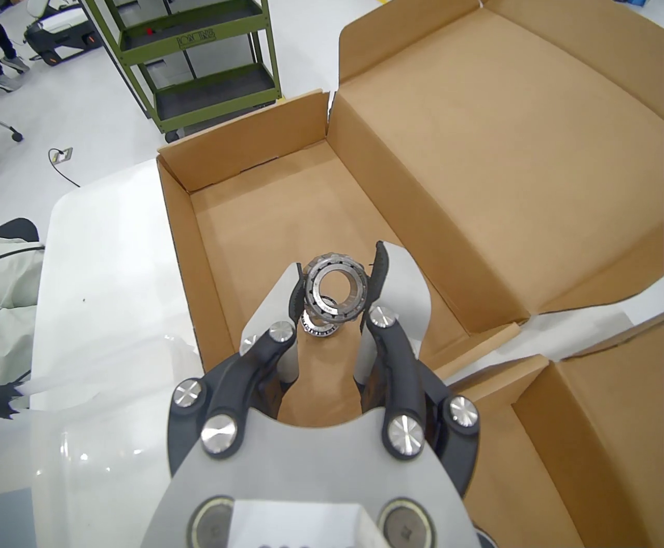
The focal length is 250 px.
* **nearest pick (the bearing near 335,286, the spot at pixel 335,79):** The bearing near 335,286.
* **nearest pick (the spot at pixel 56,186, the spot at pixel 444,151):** The spot at pixel 444,151.
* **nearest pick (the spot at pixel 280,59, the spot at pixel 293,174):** The spot at pixel 293,174.
